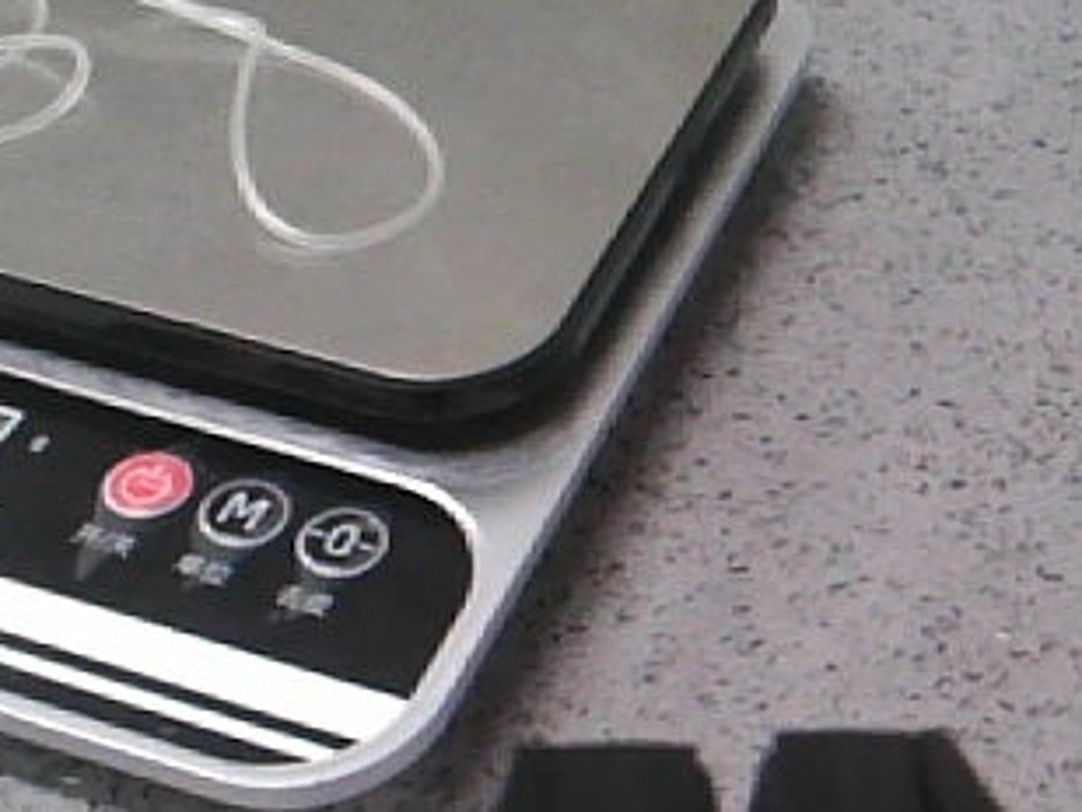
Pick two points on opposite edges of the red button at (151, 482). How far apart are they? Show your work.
Physical span ≈ 1.2 cm
Endpoints: (105, 506), (186, 465)
Apparent span = √((186 - 105)² + (506 - 465)²) = 91 px
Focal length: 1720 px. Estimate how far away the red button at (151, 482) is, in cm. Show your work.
Distance from the camera = focal length × physical span / apparent span = 1720 × 1.2 / 91 = 22.7 cm
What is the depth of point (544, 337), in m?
0.245
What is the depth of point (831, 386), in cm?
29.4
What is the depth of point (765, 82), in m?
0.324
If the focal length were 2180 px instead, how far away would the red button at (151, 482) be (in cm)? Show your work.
Distance from the camera = focal length × physical span / apparent span = 2180 × 1.2 / 91 = 28.7 cm
